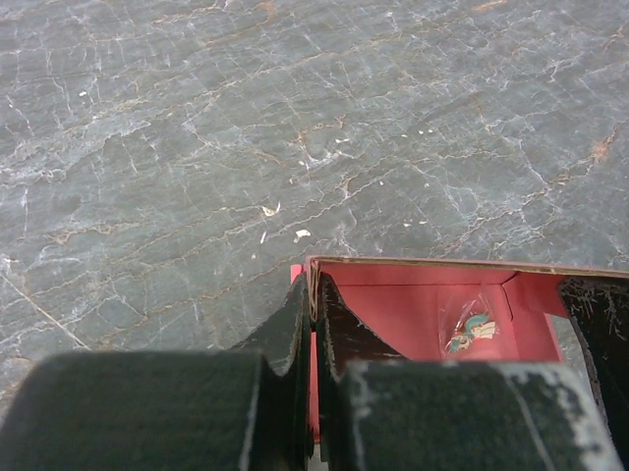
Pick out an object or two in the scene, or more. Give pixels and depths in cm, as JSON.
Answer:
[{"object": "paper box", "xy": [413, 309], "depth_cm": 19.9}]

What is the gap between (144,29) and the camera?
295mm

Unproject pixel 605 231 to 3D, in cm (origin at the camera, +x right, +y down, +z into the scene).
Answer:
(18.6, -0.3, 24.8)

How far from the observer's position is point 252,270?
8.49 inches

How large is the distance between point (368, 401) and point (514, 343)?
0.636 feet

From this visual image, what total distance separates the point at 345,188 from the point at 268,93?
95 mm

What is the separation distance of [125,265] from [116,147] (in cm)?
8.4

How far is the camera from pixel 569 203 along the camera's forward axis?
25.6cm

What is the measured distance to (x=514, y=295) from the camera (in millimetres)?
200

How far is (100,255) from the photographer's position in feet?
0.695

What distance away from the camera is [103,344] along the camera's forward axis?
0.628ft

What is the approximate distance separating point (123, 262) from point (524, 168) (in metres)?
0.264

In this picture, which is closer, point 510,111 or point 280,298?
point 280,298

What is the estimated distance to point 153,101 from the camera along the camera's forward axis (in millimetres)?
264

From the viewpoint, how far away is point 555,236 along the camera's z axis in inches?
9.57

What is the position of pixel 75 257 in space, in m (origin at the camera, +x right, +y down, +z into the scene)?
(-0.135, 0.012, 0.210)

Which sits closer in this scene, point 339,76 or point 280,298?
point 280,298

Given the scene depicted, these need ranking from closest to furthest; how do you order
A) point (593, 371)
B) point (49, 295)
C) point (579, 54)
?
point (593, 371) → point (49, 295) → point (579, 54)
